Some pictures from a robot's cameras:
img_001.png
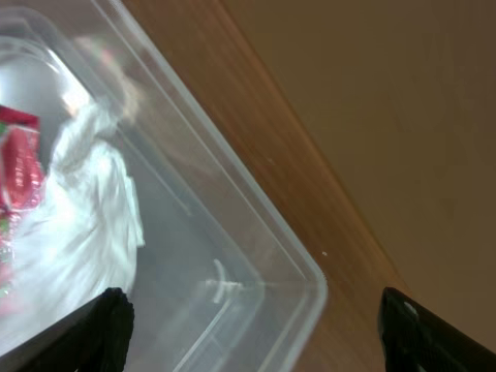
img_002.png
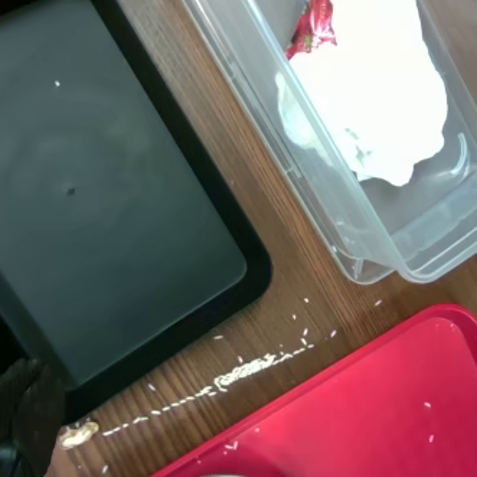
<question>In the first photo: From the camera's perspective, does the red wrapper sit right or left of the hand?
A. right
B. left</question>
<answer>B</answer>
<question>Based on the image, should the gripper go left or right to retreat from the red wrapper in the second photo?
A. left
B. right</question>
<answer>A</answer>
